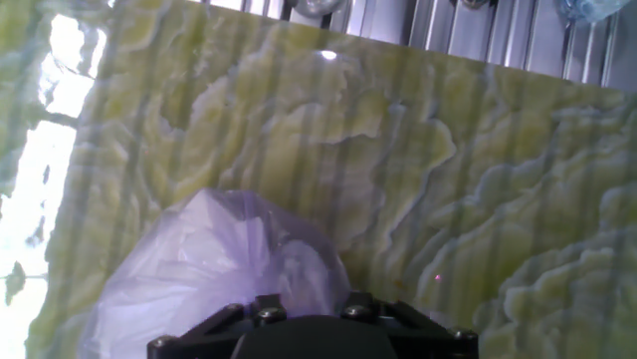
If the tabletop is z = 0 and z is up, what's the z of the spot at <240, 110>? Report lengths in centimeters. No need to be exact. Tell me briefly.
Its height is 0 cm.
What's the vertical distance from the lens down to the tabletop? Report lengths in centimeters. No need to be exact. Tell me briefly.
The camera is at 44 cm.
